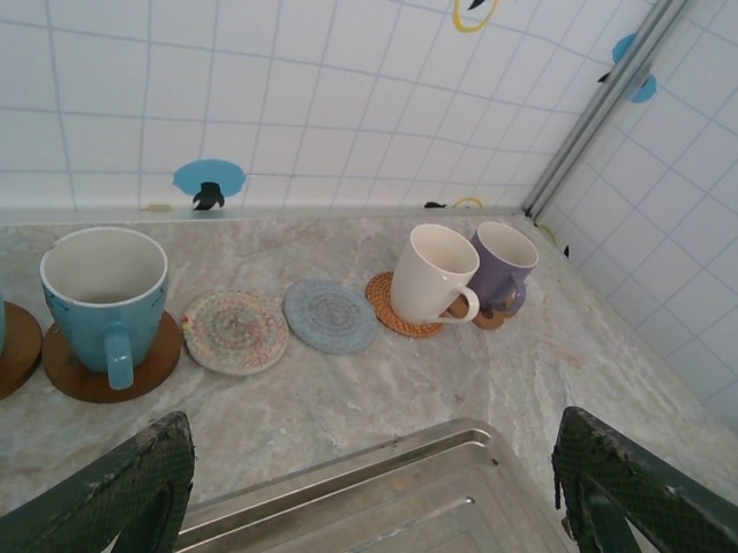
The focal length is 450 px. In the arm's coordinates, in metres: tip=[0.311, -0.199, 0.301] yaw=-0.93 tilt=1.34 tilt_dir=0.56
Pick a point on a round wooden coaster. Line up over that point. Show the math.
Round wooden coaster: at (83, 385)
Spot straight below the gripper: below the picture
Offset right in the picture: about -0.152 m
Offset up in the picture: about 0.166 m
Picture right, in the arm's axes = (cos(yaw), sin(yaw)) = (cos(-0.93), sin(-0.93)) = (0.598, -0.802)
Picture up, in the arm's axes = (-sin(yaw), cos(yaw)) = (0.802, 0.598)
Move = offset right * picture right + offset up * picture up = -0.152 * (0.598, -0.802) + 0.166 * (0.802, 0.598) = (0.042, 0.221) m
New position = tip + move = (0.311, -0.199) + (0.042, 0.221) = (0.353, 0.022) m
Distance to move = sqrt(0.042^2 + 0.221^2) = 0.225 m
Lined up before the move (within 0.02 m)? 0.225 >= 0.02, so no
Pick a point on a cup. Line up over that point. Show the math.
Cup: at (104, 275)
Spot straight below the gripper: below the picture
Offset right in the picture: about -0.156 m
Offset up in the picture: about 0.225 m
Picture right, in the arm's axes = (cos(yaw), sin(yaw)) = (cos(-0.93), sin(-0.93)) = (0.598, -0.802)
Picture up, in the arm's axes = (-sin(yaw), cos(yaw)) = (0.802, 0.598)
Move = offset right * picture right + offset up * picture up = -0.156 * (0.598, -0.802) + 0.225 * (0.802, 0.598) = (0.087, 0.260) m
New position = tip + move = (0.311, -0.199) + (0.087, 0.260) = (0.398, 0.061) m
Distance to move = sqrt(0.087^2 + 0.260^2) = 0.274 m
Lined up before the move (within 0.02 m)? 0.274 >= 0.02, so no
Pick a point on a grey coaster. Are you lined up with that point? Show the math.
Grey coaster: at (329, 316)
Spot straight below the gripper: below the picture
Offset right in the picture: about 0.047 m
Offset up in the picture: about 0.306 m
Picture right, in the arm's axes = (cos(yaw), sin(yaw)) = (cos(-0.93), sin(-0.93)) = (0.598, -0.802)
Picture up, in the arm's axes = (-sin(yaw), cos(yaw)) = (0.802, 0.598)
Move = offset right * picture right + offset up * picture up = 0.047 * (0.598, -0.802) + 0.306 * (0.802, 0.598) = (0.274, 0.145) m
New position = tip + move = (0.311, -0.199) + (0.274, 0.145) = (0.585, -0.054) m
Distance to move = sqrt(0.274^2 + 0.145^2) = 0.310 m
Lined up (within 0.02 m)? 0.310 >= 0.02, so no
